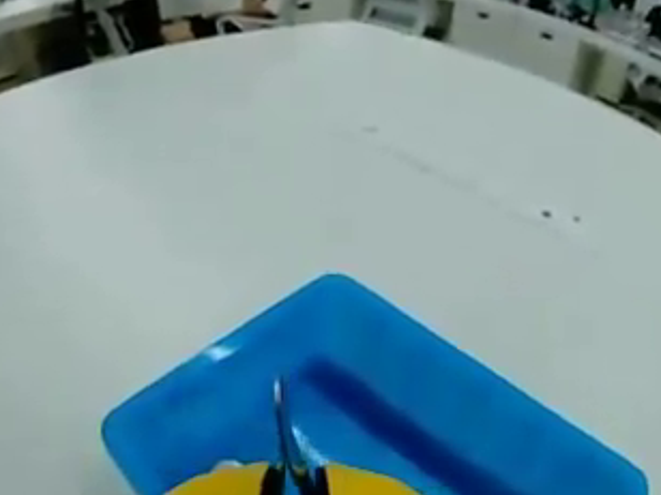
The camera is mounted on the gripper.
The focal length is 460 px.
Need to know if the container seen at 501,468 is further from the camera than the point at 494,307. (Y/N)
N

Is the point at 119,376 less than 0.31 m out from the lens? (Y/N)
Y

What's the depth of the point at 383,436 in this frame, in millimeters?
approximately 191 mm

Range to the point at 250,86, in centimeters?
approximately 55.0 cm

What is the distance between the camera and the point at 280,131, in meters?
approximately 0.441 m

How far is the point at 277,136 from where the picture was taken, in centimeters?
approximately 43.4 cm

